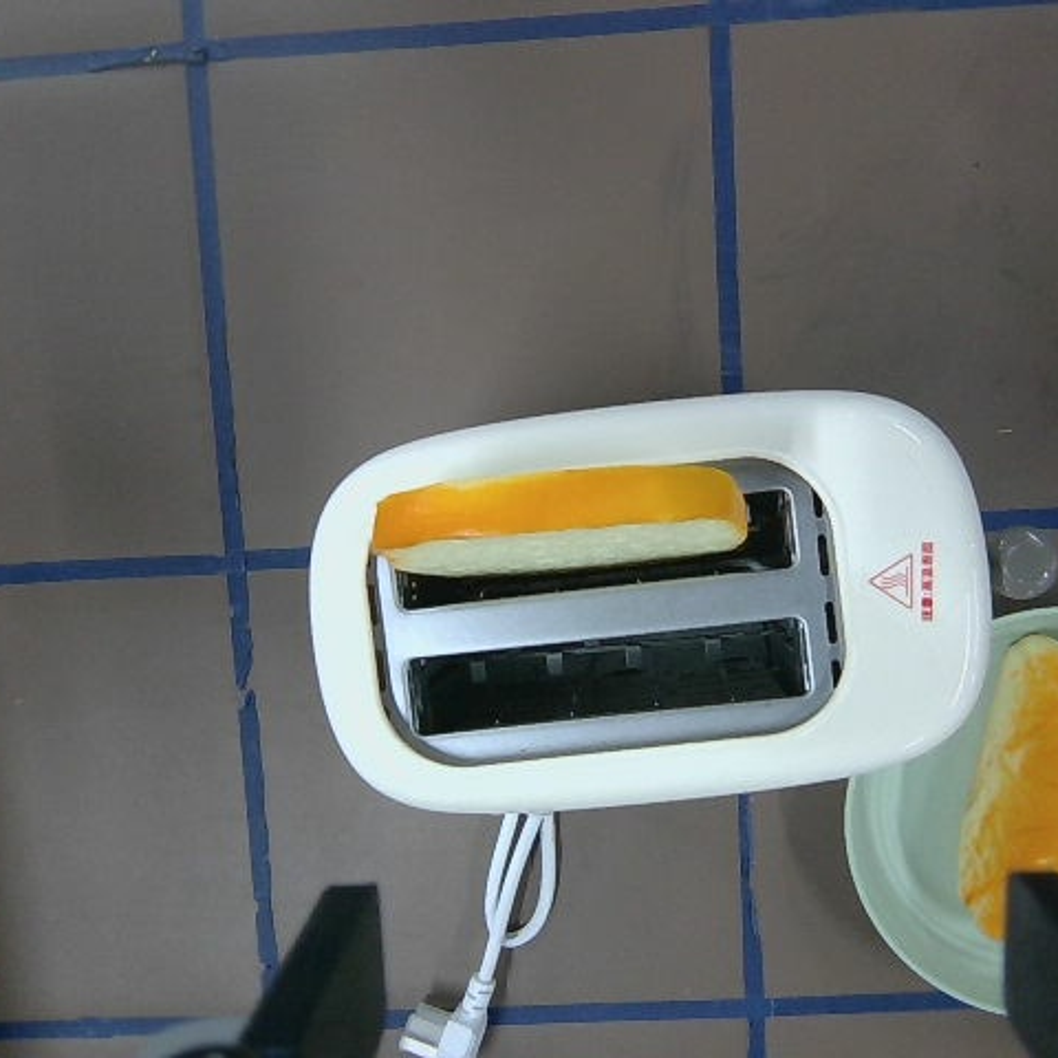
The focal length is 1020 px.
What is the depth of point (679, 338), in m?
0.483
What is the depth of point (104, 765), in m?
0.504
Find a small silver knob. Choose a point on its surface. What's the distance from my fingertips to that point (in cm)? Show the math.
Where the fingertips would meet: at (688, 905), depth ≈ 16.0 cm
Small silver knob: at (1021, 565), depth ≈ 49.6 cm
Ahead = object depth - fingertip depth = 49.6 - 16.0 = 33.6 cm
Right of the fingertips ≈ 18.5 cm
Down from the fingertips ≈ -3.9 cm
Total distance = √(ahead² + right² + down²) = √(33.6² + 18.5² + (-3.9)²) = 38.6 cm
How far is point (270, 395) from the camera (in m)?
0.484
